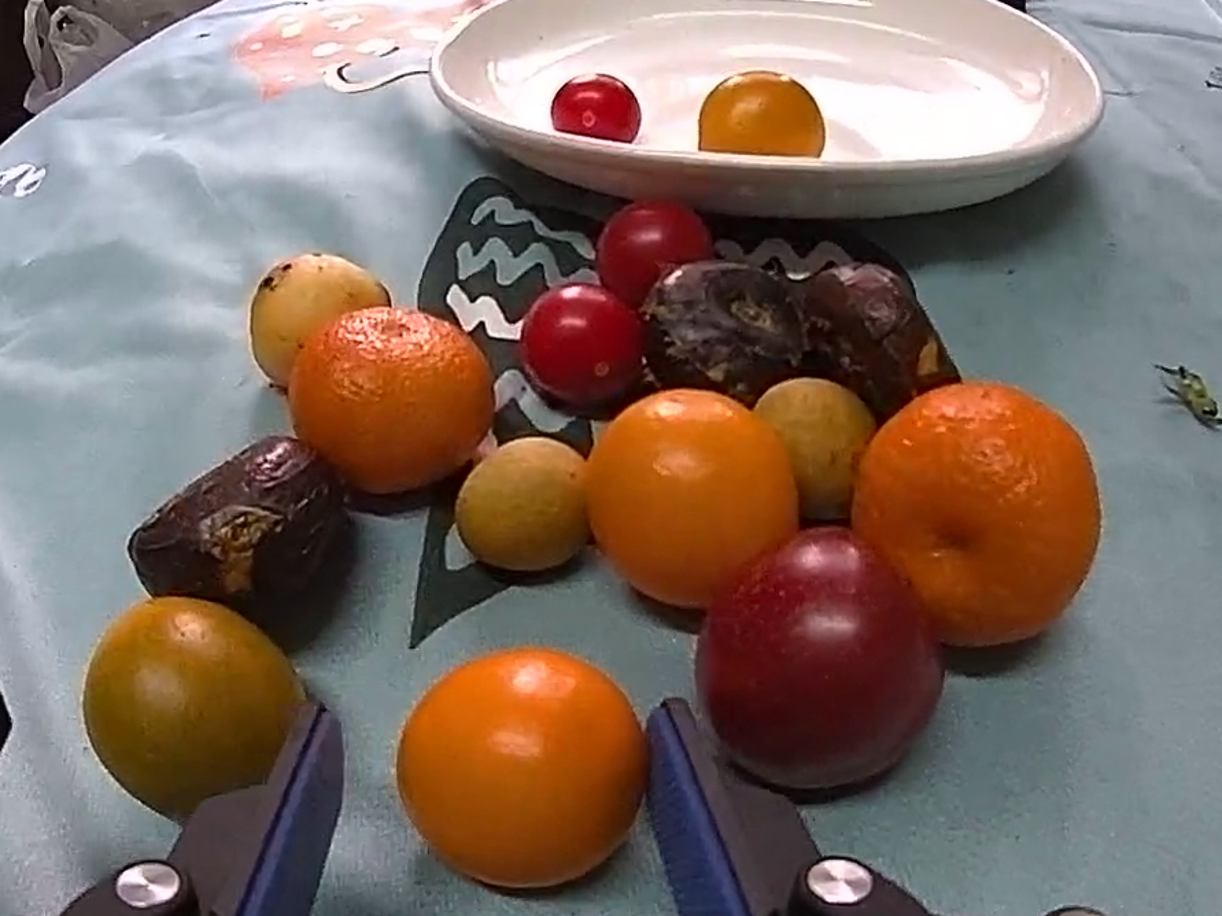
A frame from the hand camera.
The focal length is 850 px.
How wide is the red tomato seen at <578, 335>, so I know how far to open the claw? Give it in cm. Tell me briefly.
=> It measures about 2.7 cm.
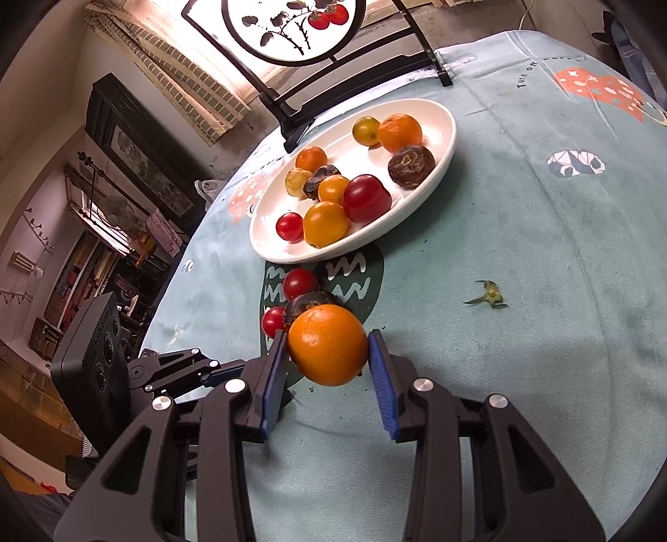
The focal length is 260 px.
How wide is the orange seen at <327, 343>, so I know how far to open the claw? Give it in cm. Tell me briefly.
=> It measures about 3.4 cm.
